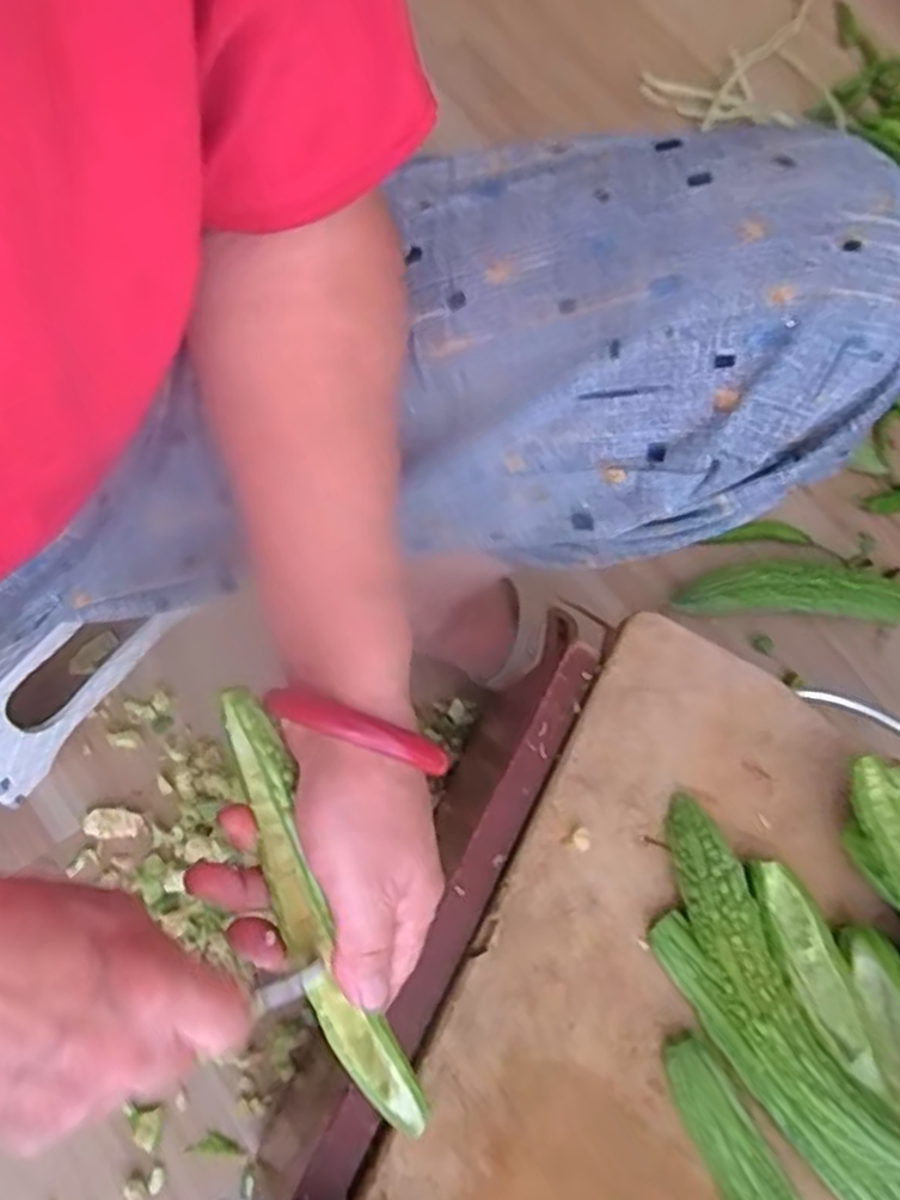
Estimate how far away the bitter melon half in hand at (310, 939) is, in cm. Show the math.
Edge pixels: (228, 689), (402, 1133)
Physical size: about 18.2 cm
Apparent size = sqrt((402 - 228)^2 + (1133 - 689)^2) = 477 px
Focal length: about 870 px
Distance = focal length * physical size / apparent size = 870 * 18.2 / 477 = 33.2 cm
